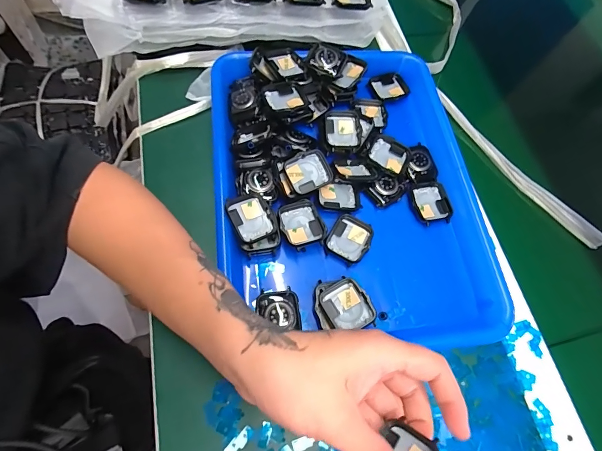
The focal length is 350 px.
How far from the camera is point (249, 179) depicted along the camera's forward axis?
13.00 inches

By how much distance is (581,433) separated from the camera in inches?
11.62

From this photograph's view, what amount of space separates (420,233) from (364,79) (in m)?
0.197

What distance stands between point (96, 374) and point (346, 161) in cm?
36.1

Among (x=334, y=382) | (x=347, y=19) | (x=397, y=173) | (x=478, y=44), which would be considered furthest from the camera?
(x=478, y=44)

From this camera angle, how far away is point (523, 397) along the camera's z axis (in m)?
0.300

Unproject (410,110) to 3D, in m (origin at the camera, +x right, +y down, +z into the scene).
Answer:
(0.128, -0.135, 0.408)

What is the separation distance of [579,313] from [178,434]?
47.5 cm

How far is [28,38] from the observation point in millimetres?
1194

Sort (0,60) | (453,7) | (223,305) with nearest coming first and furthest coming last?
(223,305) → (453,7) → (0,60)

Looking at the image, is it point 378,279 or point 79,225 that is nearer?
point 79,225

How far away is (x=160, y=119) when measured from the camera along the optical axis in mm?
368

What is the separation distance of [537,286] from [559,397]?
0.202 meters

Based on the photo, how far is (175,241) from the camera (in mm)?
255

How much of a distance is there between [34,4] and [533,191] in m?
1.602

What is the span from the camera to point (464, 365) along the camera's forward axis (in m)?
0.307

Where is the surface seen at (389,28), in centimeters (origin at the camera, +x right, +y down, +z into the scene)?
(11.5, -25.6, 45.4)

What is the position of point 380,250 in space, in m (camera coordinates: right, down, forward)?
(0.077, 0.025, 0.339)

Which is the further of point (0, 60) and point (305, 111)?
point (0, 60)

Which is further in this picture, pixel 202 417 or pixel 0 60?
pixel 0 60

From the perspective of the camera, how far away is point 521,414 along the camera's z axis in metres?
0.294

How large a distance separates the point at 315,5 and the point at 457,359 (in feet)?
1.310

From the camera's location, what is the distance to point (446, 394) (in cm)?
21.4
